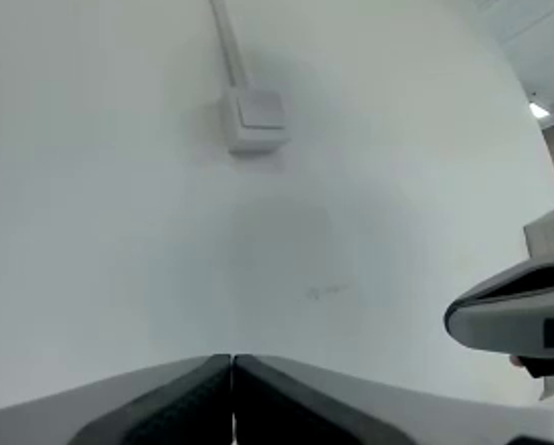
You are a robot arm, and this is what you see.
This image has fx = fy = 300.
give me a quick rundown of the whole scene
The camera faces a pale wall with a white switch mounted near the top and a strip of trunking running up from it. Dark gripper fingers show at the bottom edge, and a grey and black rounded object sticks in from the right. A bright light is visible at the top right.

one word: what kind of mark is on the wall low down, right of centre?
Smudge

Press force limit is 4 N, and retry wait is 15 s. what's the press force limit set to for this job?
The press force limit is 4 N.

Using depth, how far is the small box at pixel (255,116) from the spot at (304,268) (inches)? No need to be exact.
9 inches

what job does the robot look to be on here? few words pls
Probably pressing a light switch

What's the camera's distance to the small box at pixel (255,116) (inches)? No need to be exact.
16 inches

